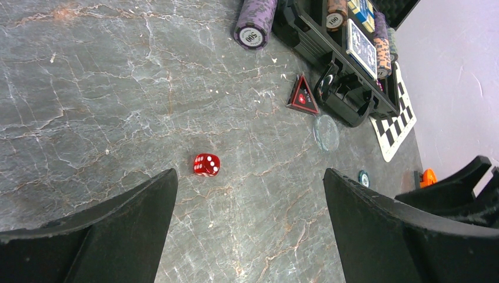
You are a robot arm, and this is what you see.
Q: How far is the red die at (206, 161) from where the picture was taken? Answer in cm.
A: 22.1 cm from the camera.
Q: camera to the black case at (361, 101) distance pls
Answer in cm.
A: That's 44.8 cm.
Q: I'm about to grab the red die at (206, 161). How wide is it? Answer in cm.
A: Roughly 2.2 cm.
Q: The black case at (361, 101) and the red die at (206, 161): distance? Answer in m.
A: They're about 0.335 m apart.
